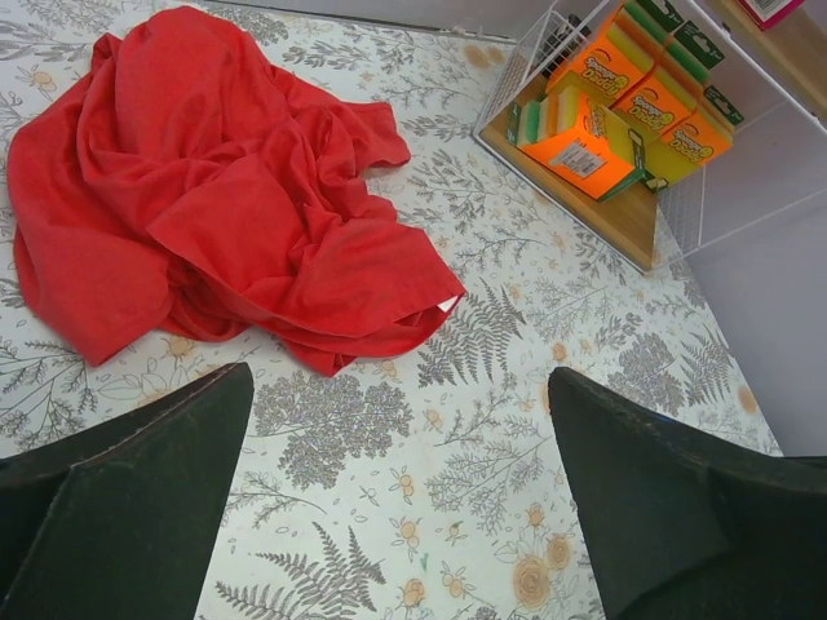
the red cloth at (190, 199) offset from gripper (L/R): 0.141 m to the left
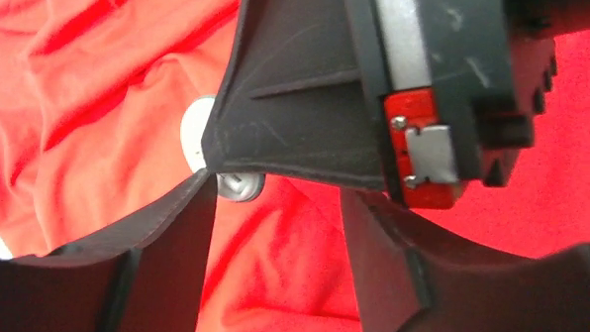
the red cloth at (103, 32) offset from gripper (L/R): 0.139 m to the left
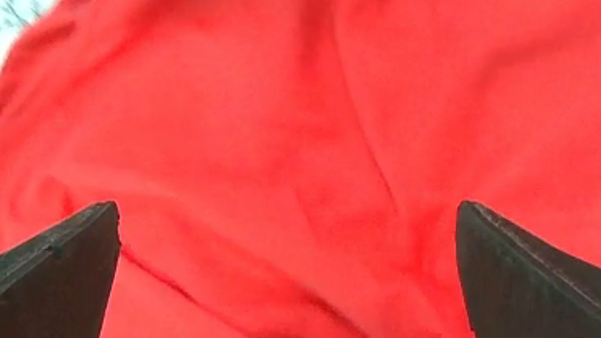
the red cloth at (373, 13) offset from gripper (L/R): 0.038 m to the right
